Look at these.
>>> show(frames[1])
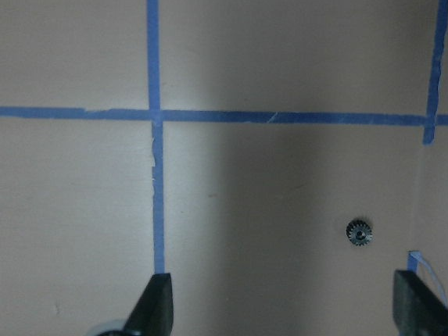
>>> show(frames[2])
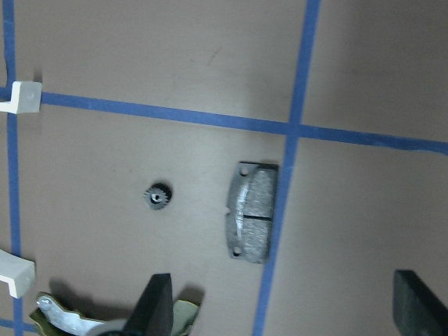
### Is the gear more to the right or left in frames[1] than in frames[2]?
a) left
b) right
b

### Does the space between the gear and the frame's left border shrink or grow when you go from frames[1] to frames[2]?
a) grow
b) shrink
b

